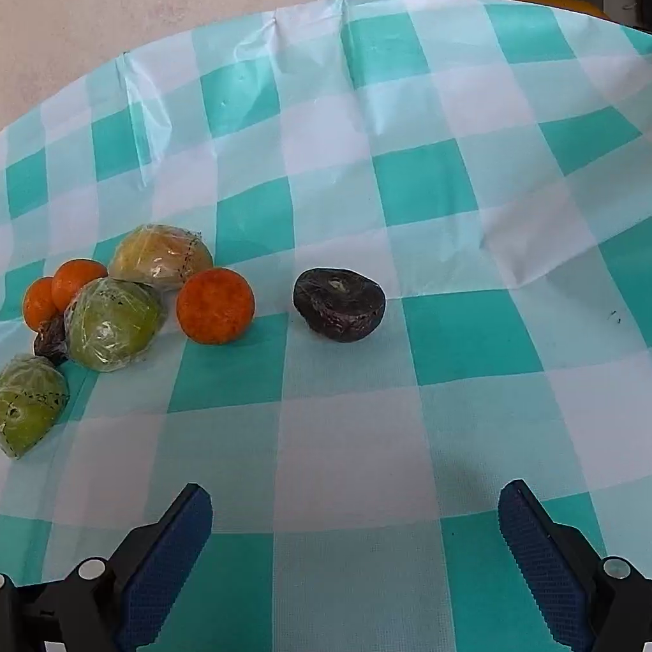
To spot the green fruit at (x=111, y=321) near the end of an edge-to-edge sweep of the photo, should the sweep begin at the left or right edge? right
If a box is put right beside the small dark fruit at (x=342, y=306) on its right-hand side in the picture, is it horizontally closer to the green fruit at (x=111, y=321) than the small dark fruit at (x=342, y=306) is? no
